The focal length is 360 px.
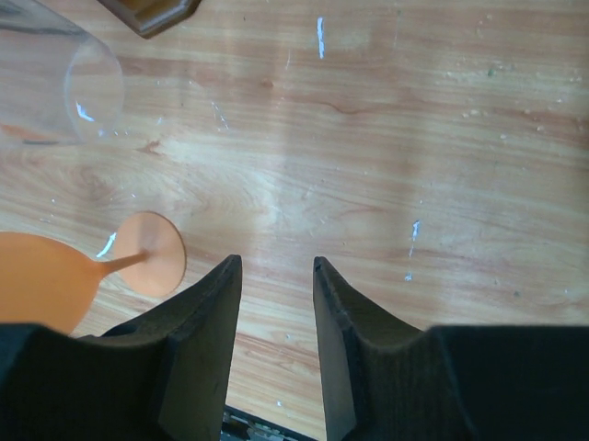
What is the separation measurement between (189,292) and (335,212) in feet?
0.533

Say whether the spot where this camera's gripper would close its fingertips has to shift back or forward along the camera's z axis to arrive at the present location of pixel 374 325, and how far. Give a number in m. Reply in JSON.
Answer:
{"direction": "back", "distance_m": 0.071}

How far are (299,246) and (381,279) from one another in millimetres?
62

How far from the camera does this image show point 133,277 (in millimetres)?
316

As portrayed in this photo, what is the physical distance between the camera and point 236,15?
10.05 inches

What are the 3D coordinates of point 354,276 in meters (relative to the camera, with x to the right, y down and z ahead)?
(0.044, 0.041, 0.252)

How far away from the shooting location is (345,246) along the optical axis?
0.251 meters

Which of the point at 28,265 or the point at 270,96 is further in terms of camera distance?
the point at 270,96

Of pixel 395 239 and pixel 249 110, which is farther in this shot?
pixel 249 110

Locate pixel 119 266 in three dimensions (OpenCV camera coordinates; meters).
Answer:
(-0.131, 0.037, 0.271)

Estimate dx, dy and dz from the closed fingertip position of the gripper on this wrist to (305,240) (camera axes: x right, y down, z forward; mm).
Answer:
(16, -3, 111)

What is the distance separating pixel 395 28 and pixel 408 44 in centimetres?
1.3

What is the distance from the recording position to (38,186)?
13.37 inches

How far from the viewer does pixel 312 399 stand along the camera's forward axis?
0.275 m

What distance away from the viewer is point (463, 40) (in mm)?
212

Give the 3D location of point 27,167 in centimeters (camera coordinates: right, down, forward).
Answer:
(-25.5, -4.9, 34.1)

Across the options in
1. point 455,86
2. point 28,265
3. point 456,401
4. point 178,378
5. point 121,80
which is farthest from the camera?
point 121,80

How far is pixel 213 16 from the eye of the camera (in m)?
0.261

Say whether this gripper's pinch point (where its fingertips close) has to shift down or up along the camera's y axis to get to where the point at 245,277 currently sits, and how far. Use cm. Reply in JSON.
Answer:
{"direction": "down", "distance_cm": 2.7}

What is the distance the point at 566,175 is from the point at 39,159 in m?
0.419

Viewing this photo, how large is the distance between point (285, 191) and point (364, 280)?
0.277 ft

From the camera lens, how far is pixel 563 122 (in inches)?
7.95

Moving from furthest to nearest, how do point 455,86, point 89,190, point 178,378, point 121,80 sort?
point 89,190 > point 121,80 > point 455,86 > point 178,378

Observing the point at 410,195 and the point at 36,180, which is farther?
the point at 36,180

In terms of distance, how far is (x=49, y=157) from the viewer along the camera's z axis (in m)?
0.330

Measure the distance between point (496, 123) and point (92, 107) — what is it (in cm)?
31.2

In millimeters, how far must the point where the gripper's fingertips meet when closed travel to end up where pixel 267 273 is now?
127
